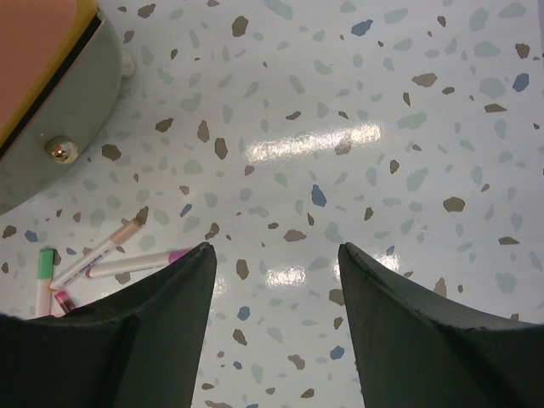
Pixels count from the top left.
**Question:** Quick one: depth of pixel [529, 221]? No need to be exact.
**Answer:** 12 inches.

**Question:** Which is closer to where the photo was taken from, pixel [368, 249] or pixel [348, 268]?
**Answer:** Pixel [348, 268].

**Question:** Compute the depth of pixel [244, 287] in camera coordinates. No need to be exact.
**Answer:** 13 inches.

**Question:** Is pixel [196, 154] in excess of 20 inches from the lens?
**Answer:** No.

**Question:** Distance from camera to pixel [274, 225]: does it exceed 29 inches?
**Answer:** No.

**Question:** From this vantage point, how far off is pixel [314, 71]? No need to be exact.
**Answer:** 12 inches.

